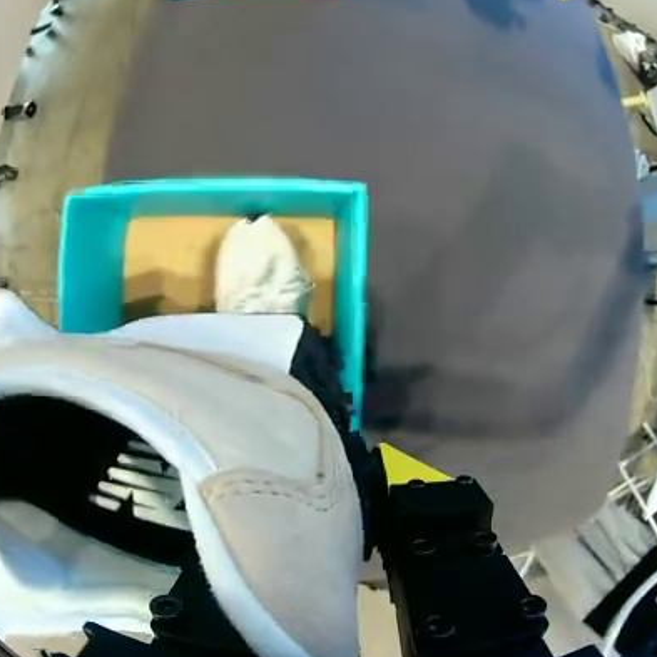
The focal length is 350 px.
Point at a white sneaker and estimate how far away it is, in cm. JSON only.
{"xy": [261, 278], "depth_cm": 34.9}
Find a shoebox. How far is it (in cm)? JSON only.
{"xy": [139, 243], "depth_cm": 39.2}
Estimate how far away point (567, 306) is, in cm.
51.6
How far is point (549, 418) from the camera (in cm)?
52.8
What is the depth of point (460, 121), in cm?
46.1
